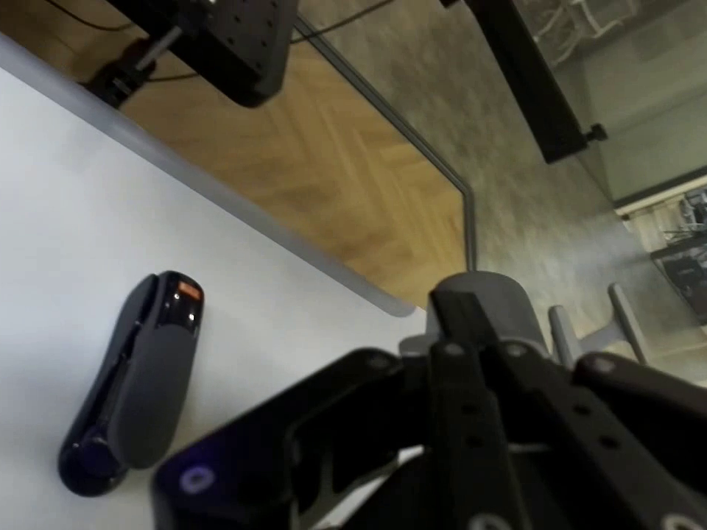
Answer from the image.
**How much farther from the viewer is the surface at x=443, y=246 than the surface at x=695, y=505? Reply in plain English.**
The surface at x=443, y=246 sits 7.2ft further back.

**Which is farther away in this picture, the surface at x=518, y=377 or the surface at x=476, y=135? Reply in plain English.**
My answer is the surface at x=476, y=135.

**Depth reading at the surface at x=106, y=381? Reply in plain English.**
1.0ft, roughly.

